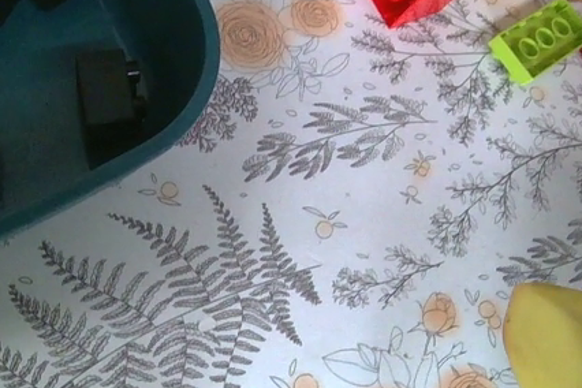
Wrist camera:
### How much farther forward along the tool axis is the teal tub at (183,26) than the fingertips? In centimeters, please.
~13.1 cm

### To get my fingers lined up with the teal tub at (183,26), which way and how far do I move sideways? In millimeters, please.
left 20 mm

